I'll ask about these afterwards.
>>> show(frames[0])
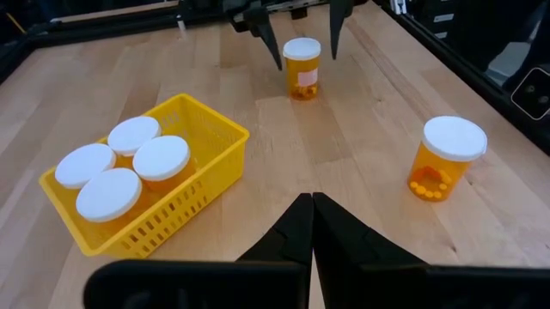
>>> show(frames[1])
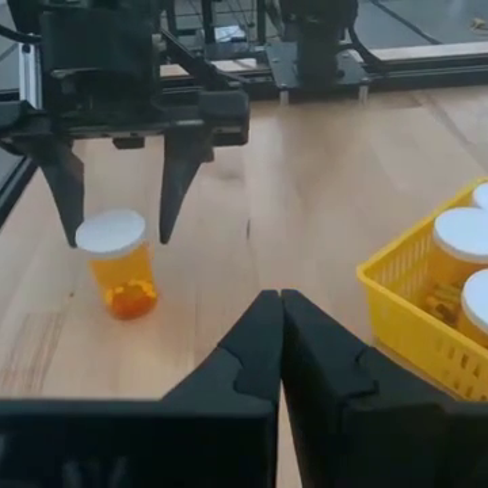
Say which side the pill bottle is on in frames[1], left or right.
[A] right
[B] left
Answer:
[B]
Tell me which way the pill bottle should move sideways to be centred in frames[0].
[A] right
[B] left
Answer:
[B]
